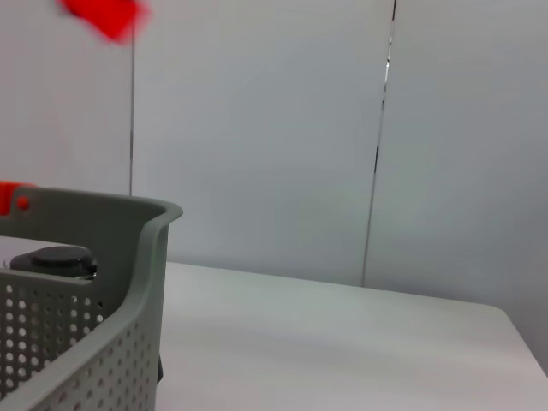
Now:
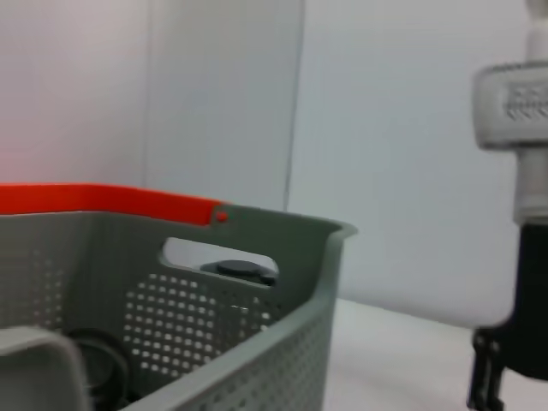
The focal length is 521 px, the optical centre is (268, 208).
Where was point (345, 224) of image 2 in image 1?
[171, 206]
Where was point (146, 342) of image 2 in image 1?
out of view
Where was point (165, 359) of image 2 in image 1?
out of view
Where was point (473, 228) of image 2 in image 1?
[321, 183]
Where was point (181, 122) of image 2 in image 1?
out of view
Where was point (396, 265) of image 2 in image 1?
[250, 227]
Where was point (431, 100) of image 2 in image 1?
[273, 54]
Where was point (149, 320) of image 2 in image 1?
out of view
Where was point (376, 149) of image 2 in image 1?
[221, 107]
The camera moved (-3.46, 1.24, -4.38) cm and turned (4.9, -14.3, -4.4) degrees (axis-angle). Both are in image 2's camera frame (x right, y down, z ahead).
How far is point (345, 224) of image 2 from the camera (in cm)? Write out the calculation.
Match in image 1: (171, 206)
Lens distortion: small
With the camera's turn undone = (171, 206) rotated by (-4.9, 14.3, 4.4) degrees = (301, 248)
Shift in x = 301 - 345 = -44 px
Pixels from centre = 301 - 268 = 33 px
Depth = (focal length * move right - pixels from centre * move ahead) / shift = (521 * (-3.46) - 33 * (-4.38)) / (-44) = (-1802.66 - (-144.54)) / (-44) = -1658.12 / (-44) = 37.7 cm
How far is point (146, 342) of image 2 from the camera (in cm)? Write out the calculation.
Match in image 1: out of view, so can't triangulate
Depth ≈ 45.3 cm
